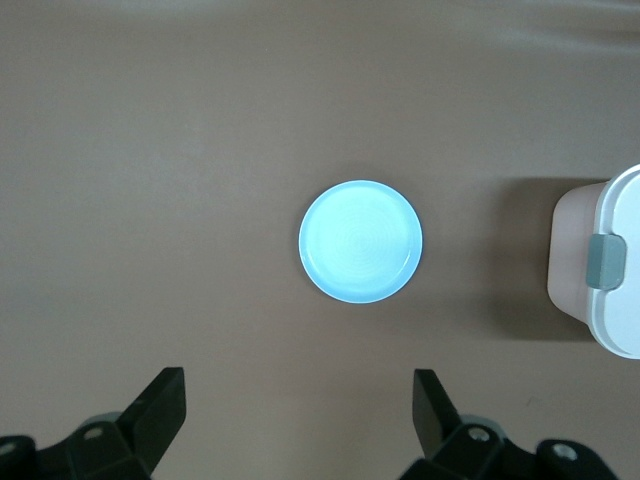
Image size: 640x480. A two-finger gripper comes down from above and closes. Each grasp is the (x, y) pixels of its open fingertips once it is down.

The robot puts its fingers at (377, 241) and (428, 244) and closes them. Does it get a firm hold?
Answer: Yes

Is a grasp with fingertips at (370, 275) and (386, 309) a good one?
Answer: Yes

